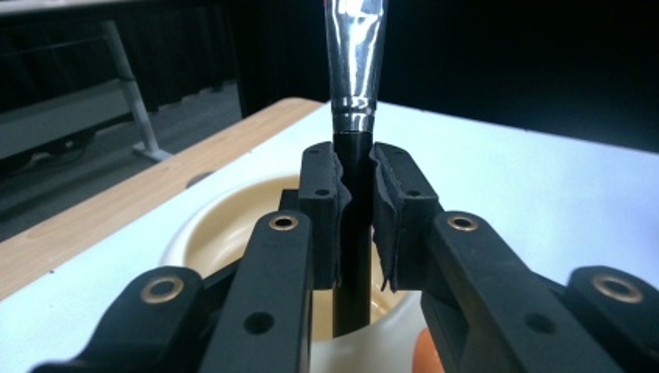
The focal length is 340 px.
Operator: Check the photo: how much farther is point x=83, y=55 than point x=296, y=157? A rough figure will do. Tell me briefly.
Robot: About 1023 mm further away.
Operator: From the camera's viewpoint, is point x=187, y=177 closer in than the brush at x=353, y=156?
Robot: no
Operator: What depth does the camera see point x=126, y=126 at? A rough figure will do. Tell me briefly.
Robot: 2038 mm.
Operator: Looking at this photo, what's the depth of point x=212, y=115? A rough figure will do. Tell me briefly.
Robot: Close to 2151 mm.
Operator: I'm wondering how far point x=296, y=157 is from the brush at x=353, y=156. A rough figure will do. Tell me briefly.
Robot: ~264 mm
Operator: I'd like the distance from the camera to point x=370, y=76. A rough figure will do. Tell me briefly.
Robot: Approximately 93 mm.
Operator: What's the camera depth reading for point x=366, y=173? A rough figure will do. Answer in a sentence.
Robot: Its depth is about 102 mm.
